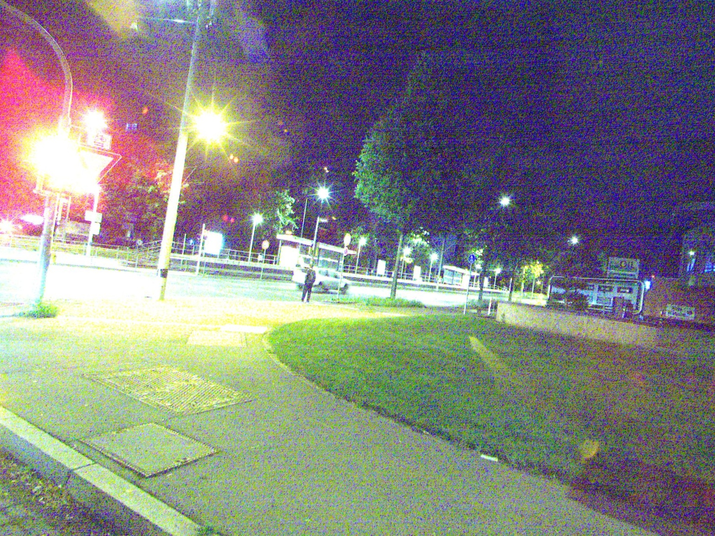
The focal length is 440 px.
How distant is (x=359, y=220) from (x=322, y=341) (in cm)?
6815

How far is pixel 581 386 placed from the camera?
5.19m

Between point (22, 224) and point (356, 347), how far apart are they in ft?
197

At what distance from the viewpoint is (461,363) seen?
598 cm

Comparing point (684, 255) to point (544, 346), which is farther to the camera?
point (684, 255)

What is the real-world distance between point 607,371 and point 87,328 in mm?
8158

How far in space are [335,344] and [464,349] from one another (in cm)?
221

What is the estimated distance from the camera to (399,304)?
23.2m

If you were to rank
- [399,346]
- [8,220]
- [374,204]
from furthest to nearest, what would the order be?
[8,220]
[374,204]
[399,346]

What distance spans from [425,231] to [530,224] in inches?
473

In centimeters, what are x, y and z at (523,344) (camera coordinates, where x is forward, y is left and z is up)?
(658, -254, -112)

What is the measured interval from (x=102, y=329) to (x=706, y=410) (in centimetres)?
883

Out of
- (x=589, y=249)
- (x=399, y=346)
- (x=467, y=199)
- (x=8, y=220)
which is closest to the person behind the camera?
(x=399, y=346)

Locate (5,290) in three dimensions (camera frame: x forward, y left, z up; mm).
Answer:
(12772, 9660, -598)

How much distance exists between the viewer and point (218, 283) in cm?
2521

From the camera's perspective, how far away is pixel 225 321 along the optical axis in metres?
10.3

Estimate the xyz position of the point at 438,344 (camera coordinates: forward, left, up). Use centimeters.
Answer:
(681, -127, -115)

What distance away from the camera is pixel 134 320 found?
9534mm

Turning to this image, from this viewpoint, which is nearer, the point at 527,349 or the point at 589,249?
the point at 527,349

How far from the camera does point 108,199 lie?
161 ft

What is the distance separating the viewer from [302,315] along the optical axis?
13.6 m

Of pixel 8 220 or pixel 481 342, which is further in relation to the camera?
pixel 8 220

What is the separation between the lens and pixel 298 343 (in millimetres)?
7747
